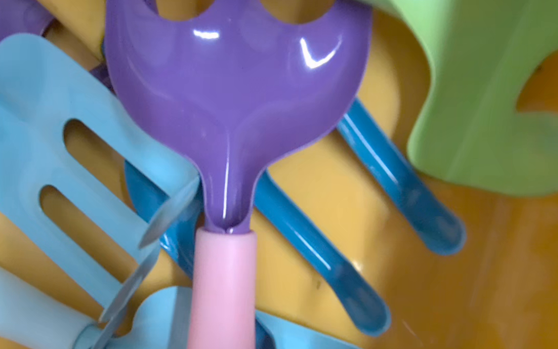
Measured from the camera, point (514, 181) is 9.4 cm away.
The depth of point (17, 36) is 9.9 cm.
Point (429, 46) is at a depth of 9.6 cm.
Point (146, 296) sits 11.0 cm from the camera.
